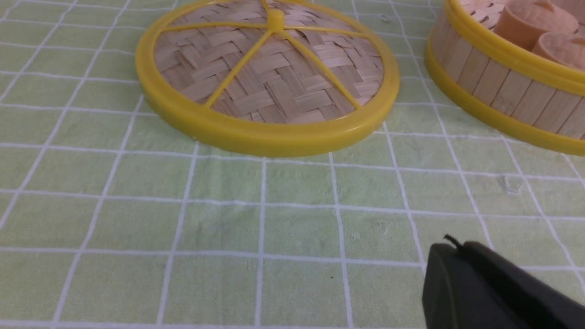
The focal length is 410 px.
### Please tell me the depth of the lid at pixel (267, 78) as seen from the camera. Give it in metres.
approximately 0.306 m

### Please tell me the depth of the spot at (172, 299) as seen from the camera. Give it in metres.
approximately 0.214 m

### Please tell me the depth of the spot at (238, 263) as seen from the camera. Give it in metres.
approximately 0.233 m

